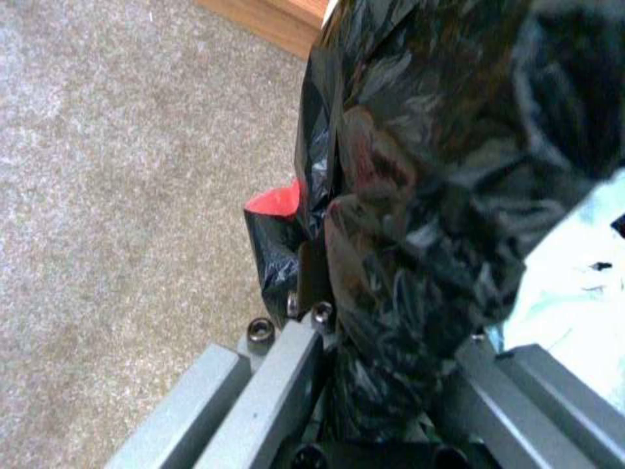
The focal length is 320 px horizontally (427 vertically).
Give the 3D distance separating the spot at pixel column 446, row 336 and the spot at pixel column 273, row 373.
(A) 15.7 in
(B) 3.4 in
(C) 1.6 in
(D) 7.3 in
(C)
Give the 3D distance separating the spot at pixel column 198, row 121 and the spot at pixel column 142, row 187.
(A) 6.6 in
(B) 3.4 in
(B)
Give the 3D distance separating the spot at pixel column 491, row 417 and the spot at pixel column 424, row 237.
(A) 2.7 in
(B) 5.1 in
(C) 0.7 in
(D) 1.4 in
(D)
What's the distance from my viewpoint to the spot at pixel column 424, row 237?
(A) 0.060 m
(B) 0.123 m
(A)
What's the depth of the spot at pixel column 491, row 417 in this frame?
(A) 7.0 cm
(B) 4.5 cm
(A)
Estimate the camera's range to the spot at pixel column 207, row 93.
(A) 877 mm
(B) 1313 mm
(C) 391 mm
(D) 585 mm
(C)
